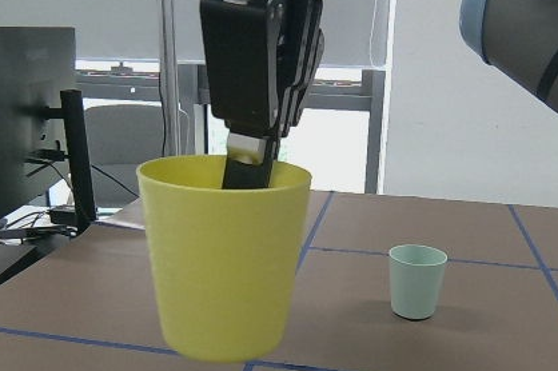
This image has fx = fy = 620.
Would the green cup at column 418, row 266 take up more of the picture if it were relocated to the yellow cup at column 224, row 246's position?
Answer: yes
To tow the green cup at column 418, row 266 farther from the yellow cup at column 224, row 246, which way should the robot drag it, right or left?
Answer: right
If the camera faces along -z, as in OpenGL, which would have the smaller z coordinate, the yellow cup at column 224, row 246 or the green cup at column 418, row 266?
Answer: the green cup
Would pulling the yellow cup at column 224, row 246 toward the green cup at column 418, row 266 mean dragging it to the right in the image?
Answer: yes
